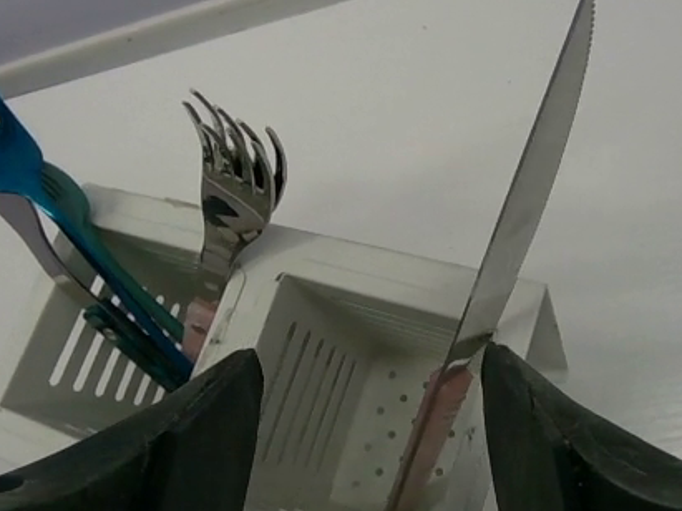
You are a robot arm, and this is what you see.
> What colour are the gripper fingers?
The gripper fingers are black.
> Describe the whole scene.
A white slotted plastic holder sits on a pale surface. Its left compartment holds metal forks and blue and green utensils, while a serrated knife stands in the compartment on the right. Two dark gripper fingers reach in from the bottom of the view.
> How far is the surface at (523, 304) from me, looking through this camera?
18.7 centimetres
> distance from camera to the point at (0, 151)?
23.0 centimetres
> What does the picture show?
A white cutlery holder with forks, a knife and other utensils stands on a white surface, with two black gripper fingers in front of it.
